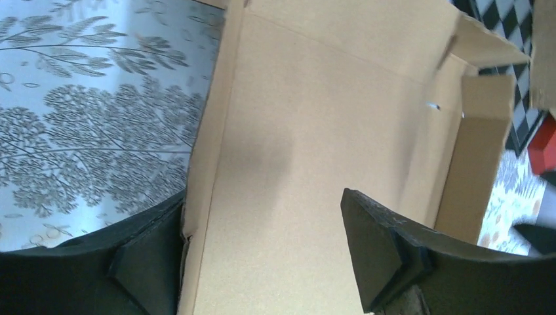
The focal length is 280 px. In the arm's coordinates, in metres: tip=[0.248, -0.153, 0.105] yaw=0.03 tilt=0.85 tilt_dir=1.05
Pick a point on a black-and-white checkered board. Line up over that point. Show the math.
Black-and-white checkered board: at (504, 16)
Going straight down, the gripper lands at: (218, 166)
Gap right in the picture ≈ 0.386 m
Gap up in the picture ≈ 0.167 m
Picture right, in the arm's axes = (cos(yaw), sin(yaw)) = (cos(0.03), sin(0.03)) = (1.000, 0.030)
Picture up, in the arm's axes = (-sin(yaw), cos(yaw)) = (-0.030, 1.000)
Move = gap right × picture right + gap up × picture up = 0.386 × (1.000, 0.030) + 0.167 × (-0.030, 1.000) = (0.381, 0.179) m
Target = tip + move = (0.248, -0.153) + (0.381, 0.179) = (0.629, 0.026) m
Distance to move = √(0.381² + 0.179²) = 0.421 m
Lined up to begin with (within 0.02 m)? 0.421 ≥ 0.02, so no
